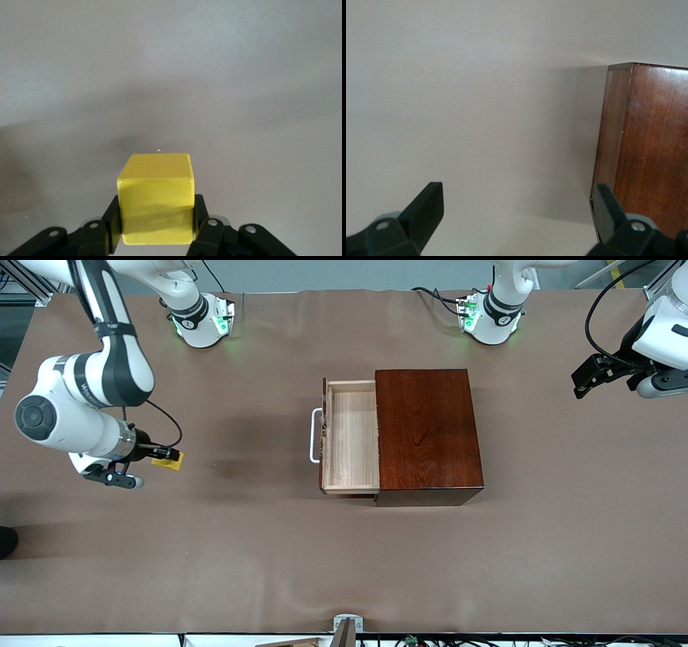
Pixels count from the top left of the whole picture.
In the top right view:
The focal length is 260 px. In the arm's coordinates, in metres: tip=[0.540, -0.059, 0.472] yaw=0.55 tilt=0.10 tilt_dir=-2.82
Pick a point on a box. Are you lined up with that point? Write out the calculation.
Box: pixel (679, 150)
Going straight down, the gripper lands at: (550, 112)
Offset right in the image ≈ 0.214 m
Offset up in the image ≈ -0.041 m
Image right, in the arm's axes = (cos(yaw), sin(yaw)) = (cos(0.55), sin(0.55)) = (0.853, 0.523)
Image up, in the arm's axes = (-sin(yaw), cos(yaw)) = (-0.523, 0.853)
Move = offset right · image right + offset up · image up = 0.214 · (0.853, 0.523) + (-0.041) · (-0.523, 0.853) = (0.204, 0.077) m
Target = tip + move = (0.540, -0.059) + (0.204, 0.077) = (0.744, 0.018) m
Distance to move = √(0.204² + 0.077²) = 0.218 m
Lined up (within 0.02 m)? 0.218 ≥ 0.02, so no
